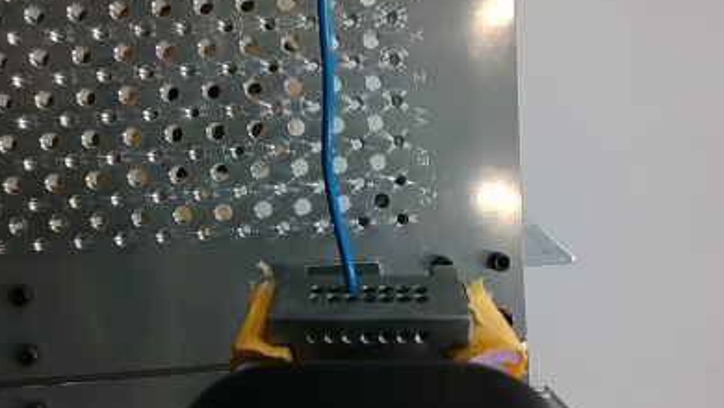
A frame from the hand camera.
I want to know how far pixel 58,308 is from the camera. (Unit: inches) 10.9 inches, roughly.
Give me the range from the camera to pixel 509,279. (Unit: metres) It's roughly 0.289 metres from the lens.
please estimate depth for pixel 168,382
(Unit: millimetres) That's 283 millimetres.
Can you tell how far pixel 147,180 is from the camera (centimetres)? The depth is 27.7 centimetres.
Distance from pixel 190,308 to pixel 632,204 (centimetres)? It's about 24.6 centimetres.
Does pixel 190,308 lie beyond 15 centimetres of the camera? yes
